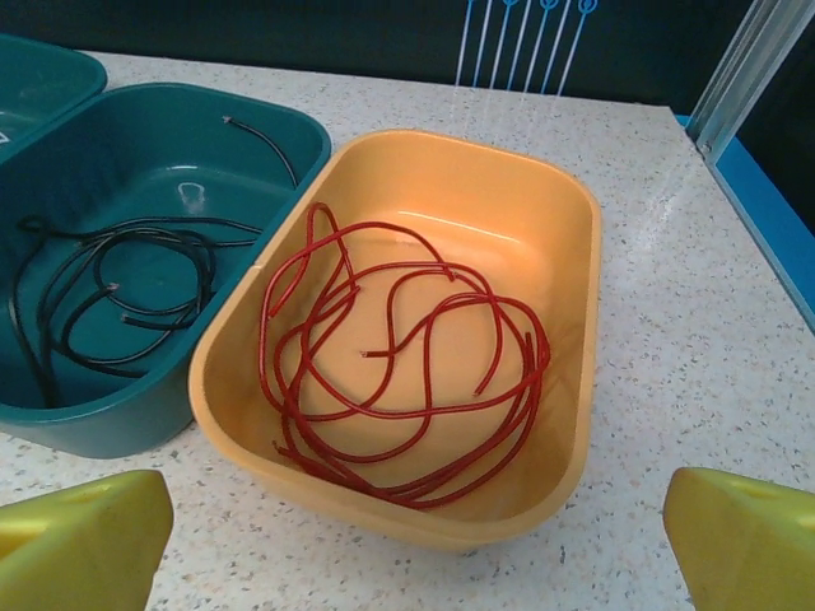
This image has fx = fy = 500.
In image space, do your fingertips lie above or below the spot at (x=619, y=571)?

above

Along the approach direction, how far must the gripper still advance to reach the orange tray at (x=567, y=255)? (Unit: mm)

227

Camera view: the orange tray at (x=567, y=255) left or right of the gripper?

right

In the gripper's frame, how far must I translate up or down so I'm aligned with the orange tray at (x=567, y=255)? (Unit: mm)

34 down

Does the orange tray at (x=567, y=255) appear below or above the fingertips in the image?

above

